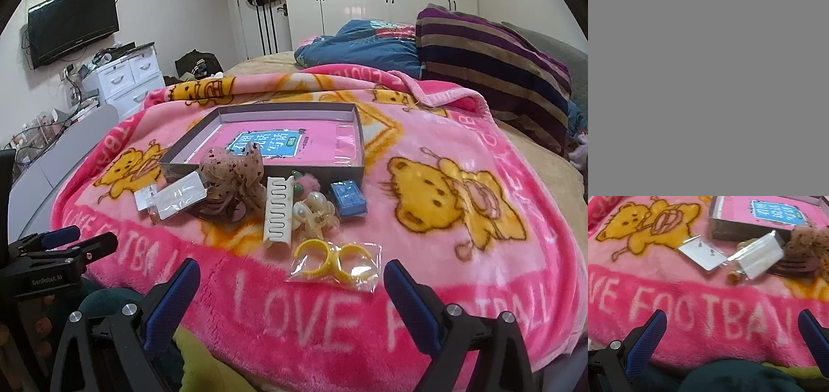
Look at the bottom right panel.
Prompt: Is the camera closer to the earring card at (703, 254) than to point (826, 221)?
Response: yes

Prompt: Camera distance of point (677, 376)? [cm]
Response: 18.4

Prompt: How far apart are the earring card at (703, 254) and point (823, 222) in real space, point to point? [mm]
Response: 315

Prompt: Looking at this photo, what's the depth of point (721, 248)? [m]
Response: 0.242

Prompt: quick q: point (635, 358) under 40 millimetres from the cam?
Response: no

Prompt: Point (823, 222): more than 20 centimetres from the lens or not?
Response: yes

